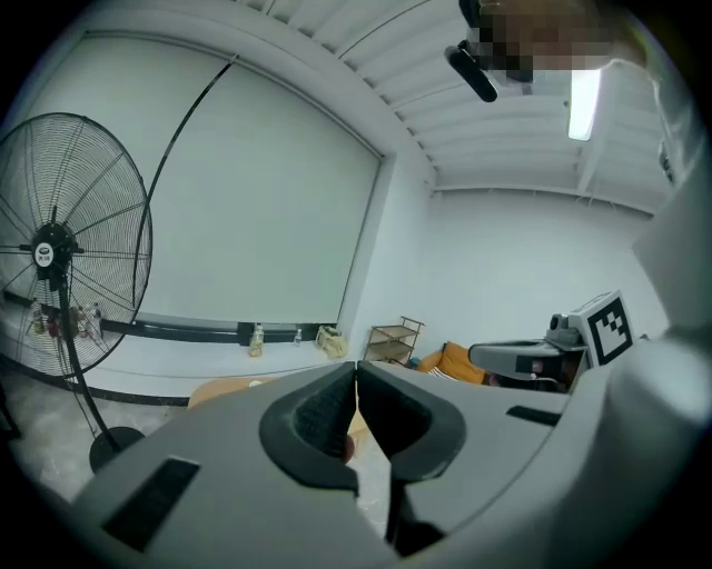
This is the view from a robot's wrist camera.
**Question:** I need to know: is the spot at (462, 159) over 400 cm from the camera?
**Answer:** no

